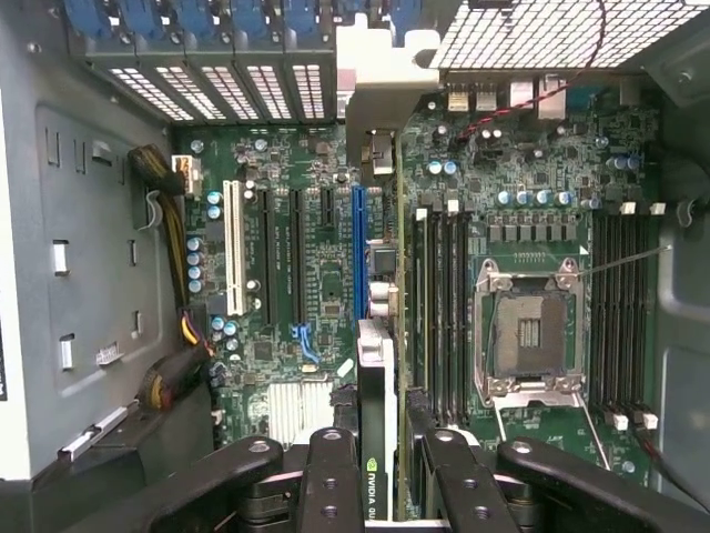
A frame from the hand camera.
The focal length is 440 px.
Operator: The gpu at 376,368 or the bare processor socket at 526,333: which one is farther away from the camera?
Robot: the bare processor socket
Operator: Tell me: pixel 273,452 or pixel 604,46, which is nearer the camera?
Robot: pixel 273,452
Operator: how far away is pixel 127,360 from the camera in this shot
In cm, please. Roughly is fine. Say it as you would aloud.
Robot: twenty-two centimetres
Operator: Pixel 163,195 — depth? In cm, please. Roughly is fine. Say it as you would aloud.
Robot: twenty-five centimetres
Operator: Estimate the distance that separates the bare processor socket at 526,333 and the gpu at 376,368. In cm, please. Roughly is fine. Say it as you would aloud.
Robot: twenty centimetres
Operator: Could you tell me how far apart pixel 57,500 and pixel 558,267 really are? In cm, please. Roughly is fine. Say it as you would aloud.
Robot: thirty centimetres
